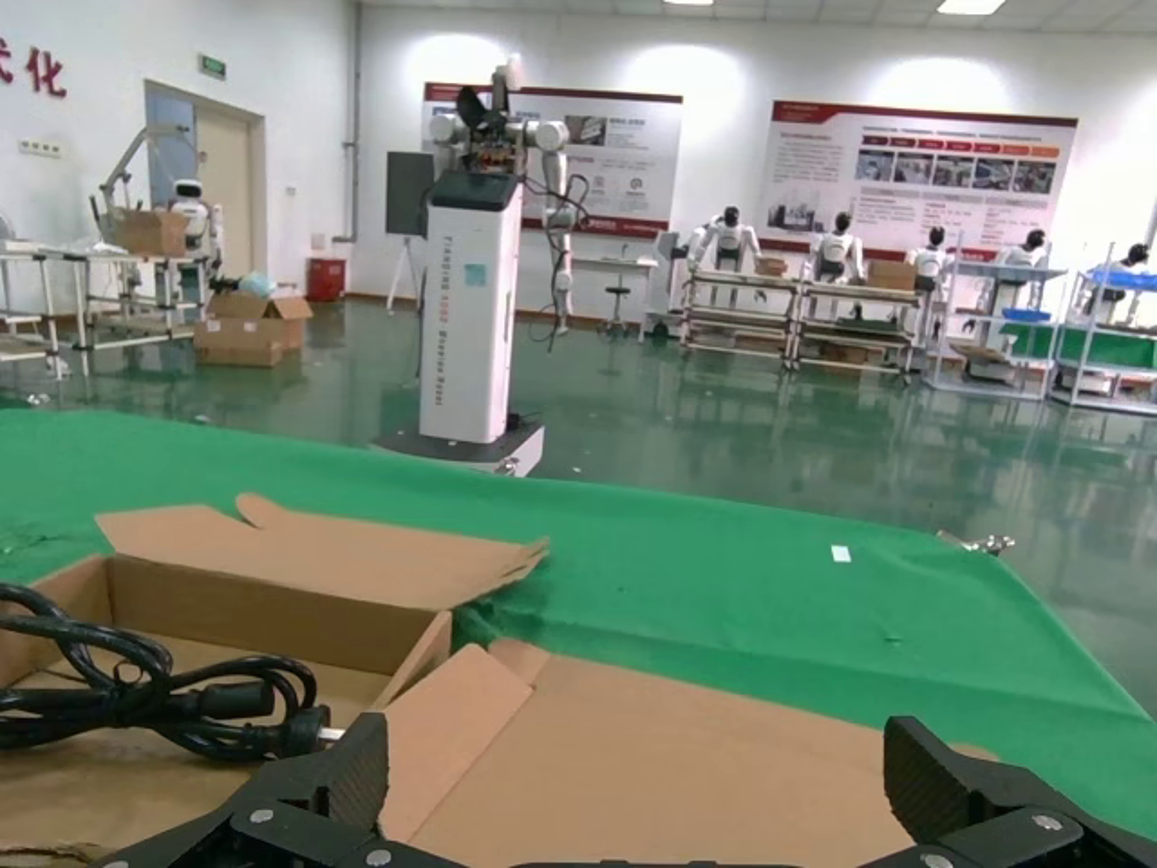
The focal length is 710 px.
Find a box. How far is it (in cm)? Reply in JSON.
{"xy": [147, 234], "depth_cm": 477.5}
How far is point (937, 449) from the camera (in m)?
4.05
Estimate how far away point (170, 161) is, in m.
5.43
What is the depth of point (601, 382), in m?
4.92
